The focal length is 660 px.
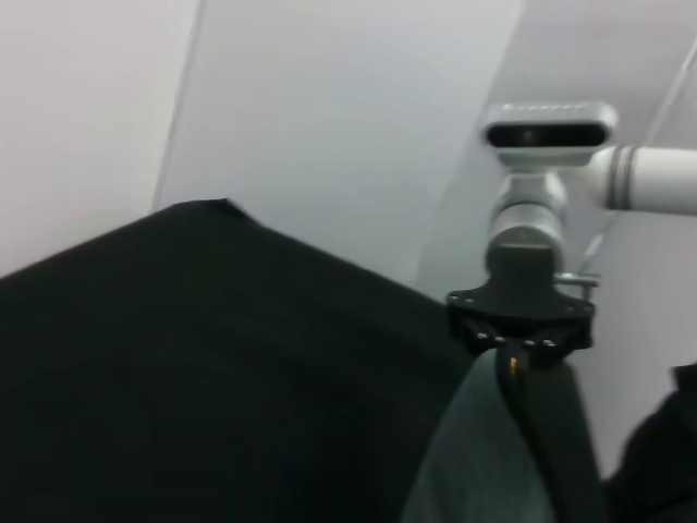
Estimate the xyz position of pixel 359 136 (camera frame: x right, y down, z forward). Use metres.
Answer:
(0.025, -0.175, 0.908)

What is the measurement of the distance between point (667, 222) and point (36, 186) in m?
1.16

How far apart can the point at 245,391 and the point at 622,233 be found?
1.04 meters

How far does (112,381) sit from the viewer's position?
21.43 inches

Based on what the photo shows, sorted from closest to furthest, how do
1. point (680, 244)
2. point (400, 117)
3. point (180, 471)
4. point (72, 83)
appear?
point (180, 471), point (72, 83), point (400, 117), point (680, 244)

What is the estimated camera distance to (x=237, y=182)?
0.95 metres

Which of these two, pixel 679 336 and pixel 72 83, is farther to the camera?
pixel 679 336

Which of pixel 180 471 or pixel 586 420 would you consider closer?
pixel 180 471

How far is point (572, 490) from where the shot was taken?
600mm

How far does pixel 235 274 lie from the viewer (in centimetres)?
79.1

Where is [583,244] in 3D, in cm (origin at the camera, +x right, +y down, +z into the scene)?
(50.8, -4.2, 140.2)

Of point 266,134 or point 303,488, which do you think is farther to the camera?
point 266,134

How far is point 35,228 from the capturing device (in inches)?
28.98

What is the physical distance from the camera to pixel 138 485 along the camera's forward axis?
1.496 feet

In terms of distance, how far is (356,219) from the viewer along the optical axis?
945mm

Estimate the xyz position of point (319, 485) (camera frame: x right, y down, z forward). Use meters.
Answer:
(-0.017, 0.171, 0.517)

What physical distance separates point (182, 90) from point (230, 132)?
8.4 centimetres

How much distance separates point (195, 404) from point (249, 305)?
0.20m

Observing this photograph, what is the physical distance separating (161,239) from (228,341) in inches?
8.56

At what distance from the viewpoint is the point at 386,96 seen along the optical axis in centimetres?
88.7

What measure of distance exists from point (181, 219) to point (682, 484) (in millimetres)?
691

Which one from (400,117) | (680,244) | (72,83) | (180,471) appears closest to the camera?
(180,471)

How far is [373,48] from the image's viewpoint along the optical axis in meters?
0.87
